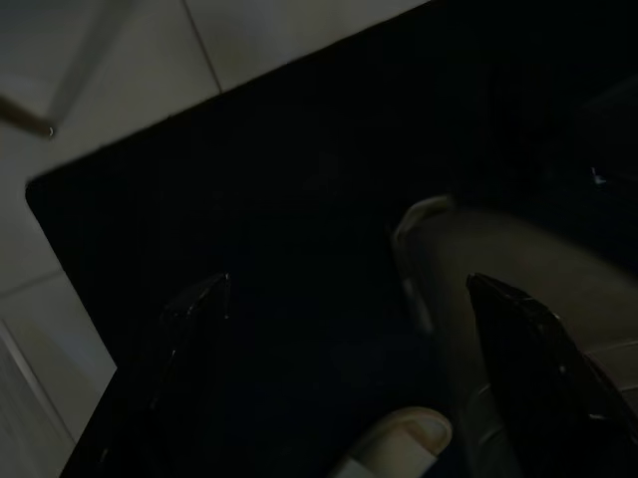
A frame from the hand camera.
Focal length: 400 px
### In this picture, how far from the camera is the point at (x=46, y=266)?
618mm

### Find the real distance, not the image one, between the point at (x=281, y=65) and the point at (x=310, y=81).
46mm

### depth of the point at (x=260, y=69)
548mm

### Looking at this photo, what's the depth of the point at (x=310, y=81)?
544mm

